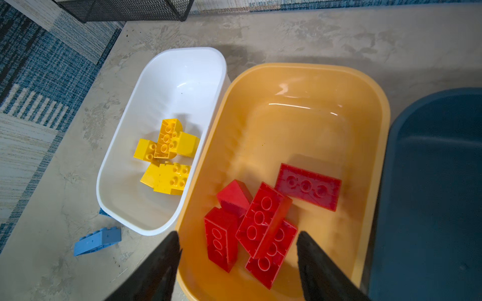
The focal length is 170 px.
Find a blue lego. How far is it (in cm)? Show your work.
Location: (104, 237)
Opposite edges: (93, 232), (100, 249)
Size in the image = sqrt((100 - 93)^2 + (249 - 232)^2) = 18 px
Real size: about 2.7 cm
Depth = focal length * real size / size in the image = 170 * 2.7 / 18 = 25.5 cm
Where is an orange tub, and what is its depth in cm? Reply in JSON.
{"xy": [303, 115], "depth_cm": 23.1}
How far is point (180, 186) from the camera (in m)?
0.228
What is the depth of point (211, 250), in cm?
20.3
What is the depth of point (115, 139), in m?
0.263
